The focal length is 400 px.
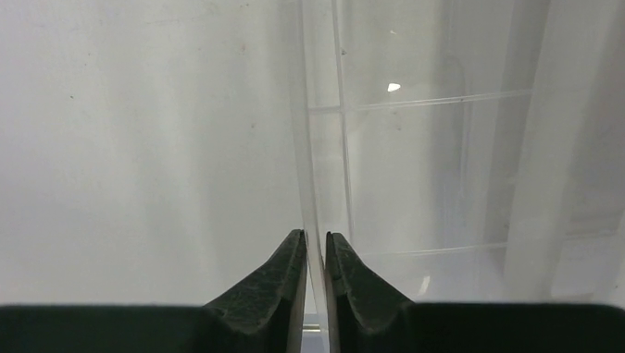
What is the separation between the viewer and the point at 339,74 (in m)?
0.225

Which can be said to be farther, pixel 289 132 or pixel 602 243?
pixel 602 243

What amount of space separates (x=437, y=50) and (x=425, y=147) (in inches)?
2.35

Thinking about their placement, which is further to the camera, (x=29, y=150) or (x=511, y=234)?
(x=511, y=234)

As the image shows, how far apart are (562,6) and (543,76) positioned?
37 mm

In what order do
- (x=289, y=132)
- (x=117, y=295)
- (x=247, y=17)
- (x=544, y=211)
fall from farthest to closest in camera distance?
(x=117, y=295) > (x=544, y=211) > (x=289, y=132) > (x=247, y=17)

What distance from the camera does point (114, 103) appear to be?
0.233 meters

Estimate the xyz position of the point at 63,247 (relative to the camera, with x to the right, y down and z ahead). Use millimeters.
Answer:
(-180, 51, 291)

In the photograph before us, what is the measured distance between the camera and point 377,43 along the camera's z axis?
0.216 metres

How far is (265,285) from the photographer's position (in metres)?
0.091

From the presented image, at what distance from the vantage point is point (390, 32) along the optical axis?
0.698 feet

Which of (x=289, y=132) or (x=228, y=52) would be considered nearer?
(x=228, y=52)

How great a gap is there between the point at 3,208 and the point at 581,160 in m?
0.385

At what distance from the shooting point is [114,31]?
0.212m

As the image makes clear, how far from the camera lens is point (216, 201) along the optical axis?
0.891 ft

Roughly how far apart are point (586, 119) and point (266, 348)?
25.6 centimetres

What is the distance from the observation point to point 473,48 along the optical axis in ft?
0.712

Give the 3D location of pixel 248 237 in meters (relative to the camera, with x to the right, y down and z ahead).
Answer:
(-0.046, 0.044, 0.289)

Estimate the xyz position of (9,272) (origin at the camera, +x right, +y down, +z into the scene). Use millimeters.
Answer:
(-229, 73, 304)

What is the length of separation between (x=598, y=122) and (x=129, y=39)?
0.904 feet

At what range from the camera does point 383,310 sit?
75 millimetres

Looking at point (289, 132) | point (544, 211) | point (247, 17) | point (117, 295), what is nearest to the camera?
point (247, 17)

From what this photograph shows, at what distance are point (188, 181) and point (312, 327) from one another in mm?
197
